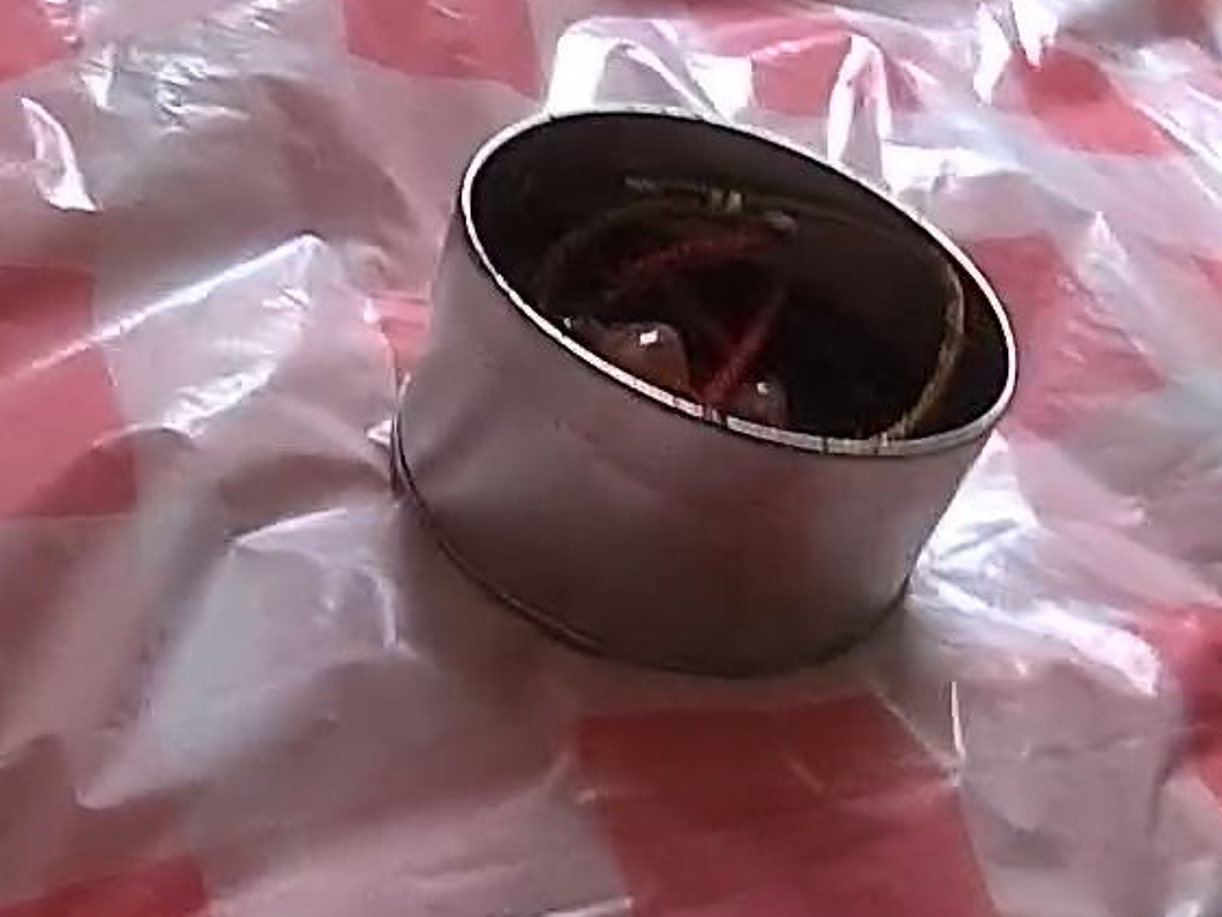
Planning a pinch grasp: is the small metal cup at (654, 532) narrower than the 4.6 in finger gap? yes
